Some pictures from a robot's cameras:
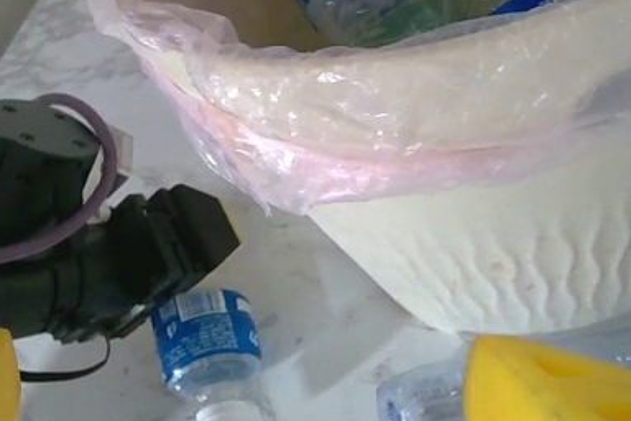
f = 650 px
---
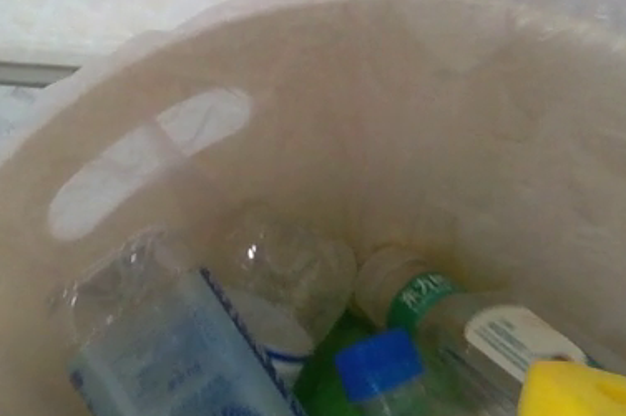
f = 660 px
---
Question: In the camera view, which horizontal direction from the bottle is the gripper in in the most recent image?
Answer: Left.

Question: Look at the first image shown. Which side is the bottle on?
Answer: Left.

